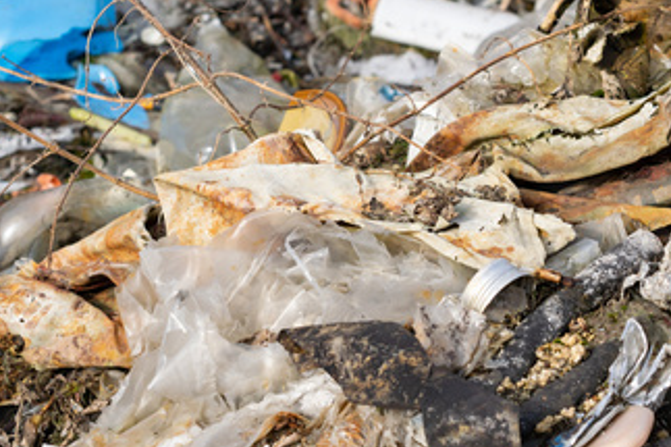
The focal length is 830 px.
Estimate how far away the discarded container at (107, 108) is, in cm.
366.2
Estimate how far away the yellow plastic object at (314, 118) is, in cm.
297.5
